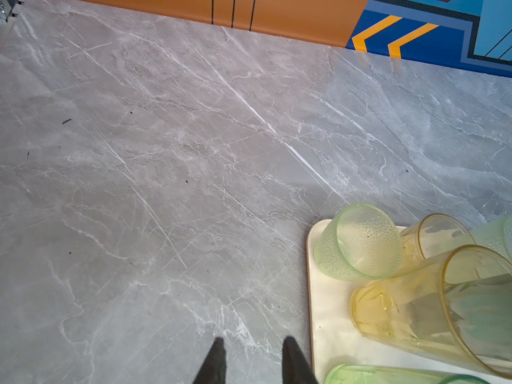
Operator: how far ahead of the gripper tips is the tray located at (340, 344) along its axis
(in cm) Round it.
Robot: 12 centimeters
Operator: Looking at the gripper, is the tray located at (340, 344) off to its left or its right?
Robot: Right
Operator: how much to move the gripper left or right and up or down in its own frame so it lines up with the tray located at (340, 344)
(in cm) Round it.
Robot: 10 centimeters to the right, 16 centimeters down
